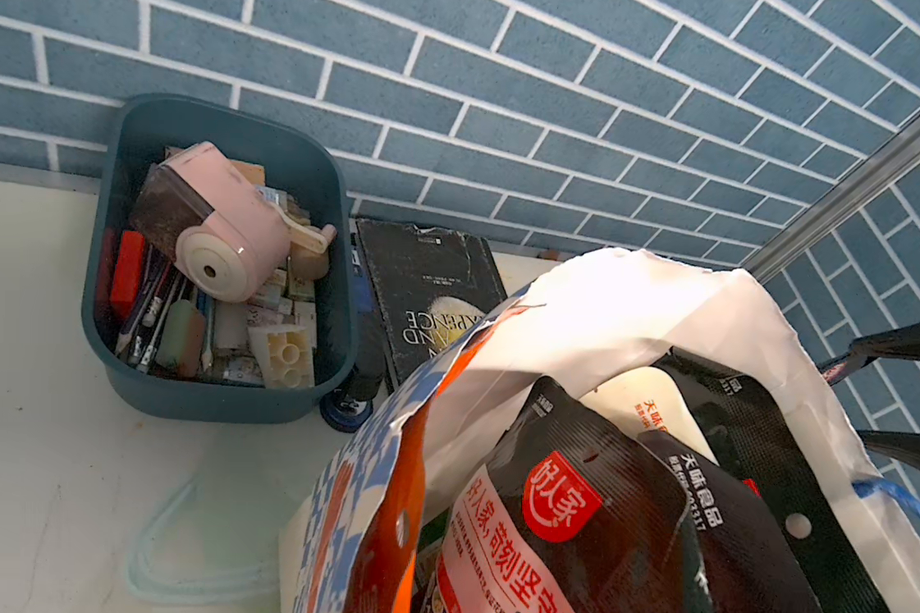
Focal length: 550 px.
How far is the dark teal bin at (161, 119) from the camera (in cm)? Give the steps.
Real span ≈ 24.0 cm
Edges: (204, 420), (252, 117)
Span in pixels = √((252 − 204)² + (420 − 117)²) = 307 px
Distance from the camera = focal length × real span / span in pixels = 550 × 24.0 / 307 = 43.0 cm
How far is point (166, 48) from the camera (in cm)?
39.4
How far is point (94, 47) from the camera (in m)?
0.383
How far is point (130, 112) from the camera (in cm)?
40.1
